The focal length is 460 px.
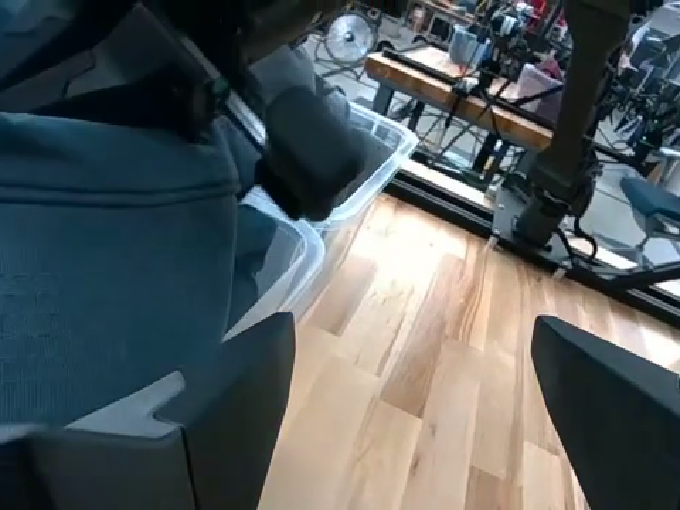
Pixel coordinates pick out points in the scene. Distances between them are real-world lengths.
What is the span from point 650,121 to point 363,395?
5.664 feet

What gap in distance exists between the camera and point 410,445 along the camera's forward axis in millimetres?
342

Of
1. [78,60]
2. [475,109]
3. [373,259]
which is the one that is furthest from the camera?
[475,109]

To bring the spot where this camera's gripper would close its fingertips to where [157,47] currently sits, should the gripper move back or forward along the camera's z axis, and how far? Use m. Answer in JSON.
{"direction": "forward", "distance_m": 0.049}

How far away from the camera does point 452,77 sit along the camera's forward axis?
1739mm

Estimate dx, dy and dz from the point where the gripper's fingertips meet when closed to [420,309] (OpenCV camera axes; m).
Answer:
(0.067, 0.039, 0.380)

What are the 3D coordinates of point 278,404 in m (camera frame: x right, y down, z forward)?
(-0.012, 0.030, 0.094)

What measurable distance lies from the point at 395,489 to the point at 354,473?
0.030 meters

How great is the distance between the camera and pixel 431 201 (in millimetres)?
695

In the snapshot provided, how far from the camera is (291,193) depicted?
0.584ft

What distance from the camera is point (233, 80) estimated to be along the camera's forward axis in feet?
0.561

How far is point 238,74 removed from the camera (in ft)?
0.559

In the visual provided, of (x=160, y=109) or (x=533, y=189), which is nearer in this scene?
(x=160, y=109)

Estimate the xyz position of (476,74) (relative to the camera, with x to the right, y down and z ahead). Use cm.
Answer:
(53.5, -70.6, 175.2)

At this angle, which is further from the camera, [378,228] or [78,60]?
[378,228]

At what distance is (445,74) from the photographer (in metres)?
1.757

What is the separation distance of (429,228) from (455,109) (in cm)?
112.9

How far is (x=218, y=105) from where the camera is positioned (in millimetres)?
173

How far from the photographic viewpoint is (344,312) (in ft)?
1.467

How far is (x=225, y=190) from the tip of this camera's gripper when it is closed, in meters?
0.115

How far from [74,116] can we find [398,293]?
0.379 meters

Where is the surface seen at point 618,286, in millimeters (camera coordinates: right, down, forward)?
(411, 47, 641)

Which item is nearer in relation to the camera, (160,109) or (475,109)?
(160,109)

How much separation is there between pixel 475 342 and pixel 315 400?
0.199 metres

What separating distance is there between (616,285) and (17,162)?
71.1 centimetres

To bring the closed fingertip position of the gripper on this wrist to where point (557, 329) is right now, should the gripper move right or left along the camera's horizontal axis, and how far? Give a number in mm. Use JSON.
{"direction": "right", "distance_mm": 26}

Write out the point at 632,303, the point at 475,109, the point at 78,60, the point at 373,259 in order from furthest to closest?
1. the point at 475,109
2. the point at 632,303
3. the point at 373,259
4. the point at 78,60
